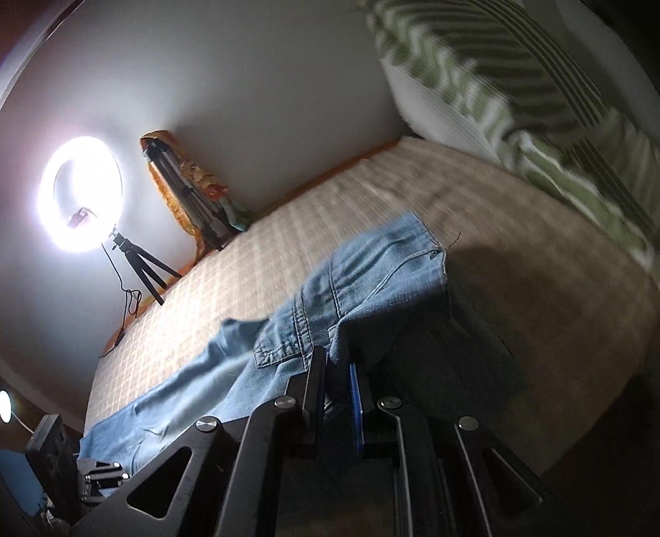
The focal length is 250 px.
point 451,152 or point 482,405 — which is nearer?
point 482,405

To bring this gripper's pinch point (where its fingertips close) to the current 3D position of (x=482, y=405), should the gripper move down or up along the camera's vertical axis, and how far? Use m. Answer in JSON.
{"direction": "down", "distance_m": 0.061}

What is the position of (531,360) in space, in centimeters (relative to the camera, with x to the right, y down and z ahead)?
(17.3, 6.7, 16.6)

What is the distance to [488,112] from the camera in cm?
31.9

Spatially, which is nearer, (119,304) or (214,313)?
(214,313)

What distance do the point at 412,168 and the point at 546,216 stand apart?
0.289 meters

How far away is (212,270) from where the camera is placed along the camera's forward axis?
54.4cm

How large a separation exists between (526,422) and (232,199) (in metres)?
0.669

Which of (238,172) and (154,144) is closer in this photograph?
(154,144)

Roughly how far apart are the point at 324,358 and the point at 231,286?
0.395 meters

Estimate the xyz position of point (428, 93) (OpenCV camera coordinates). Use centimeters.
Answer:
(19.2, -38.5, 38.1)

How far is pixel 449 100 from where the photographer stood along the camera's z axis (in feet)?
1.190

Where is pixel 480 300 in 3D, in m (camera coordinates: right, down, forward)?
(0.148, 0.016, 0.227)

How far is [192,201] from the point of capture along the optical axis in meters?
0.497

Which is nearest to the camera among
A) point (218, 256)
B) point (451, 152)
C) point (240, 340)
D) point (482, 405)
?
point (482, 405)

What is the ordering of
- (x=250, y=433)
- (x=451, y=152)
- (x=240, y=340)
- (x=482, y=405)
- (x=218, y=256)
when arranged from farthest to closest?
(x=218, y=256)
(x=451, y=152)
(x=240, y=340)
(x=482, y=405)
(x=250, y=433)

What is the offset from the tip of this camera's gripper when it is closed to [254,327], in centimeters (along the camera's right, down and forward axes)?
(-10.3, 1.9, 18.4)

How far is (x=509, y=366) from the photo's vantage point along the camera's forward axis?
17.0 centimetres

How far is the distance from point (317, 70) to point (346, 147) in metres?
0.217

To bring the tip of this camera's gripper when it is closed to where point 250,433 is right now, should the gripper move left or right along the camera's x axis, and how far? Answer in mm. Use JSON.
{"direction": "left", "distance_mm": 26}

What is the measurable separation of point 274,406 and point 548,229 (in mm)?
345

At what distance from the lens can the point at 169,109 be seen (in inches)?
14.45

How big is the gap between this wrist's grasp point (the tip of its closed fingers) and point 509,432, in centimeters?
16.0

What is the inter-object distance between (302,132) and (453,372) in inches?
22.53

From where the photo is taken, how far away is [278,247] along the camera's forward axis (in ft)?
1.564

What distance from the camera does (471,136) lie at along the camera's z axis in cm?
36.6

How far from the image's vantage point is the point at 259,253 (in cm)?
49.5
